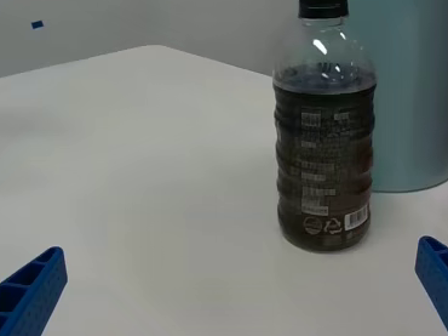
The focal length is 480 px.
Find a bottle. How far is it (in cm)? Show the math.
Location: (325, 119)
Endpoints: (275, 115), (373, 115)
Apparent size = 373 − 275 = 98 px
Physical size ≈ 6.4 cm
Depth = focal length × physical size / apparent size = 480 × 6.4 / 98 = 31.3 cm
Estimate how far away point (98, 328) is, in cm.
28.4
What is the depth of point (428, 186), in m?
0.407
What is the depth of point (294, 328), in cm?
27.5
